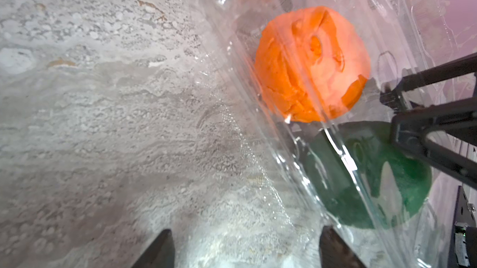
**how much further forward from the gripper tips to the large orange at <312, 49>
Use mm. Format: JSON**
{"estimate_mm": 63}

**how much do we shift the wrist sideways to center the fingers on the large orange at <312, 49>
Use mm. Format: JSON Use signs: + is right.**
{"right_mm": 34}

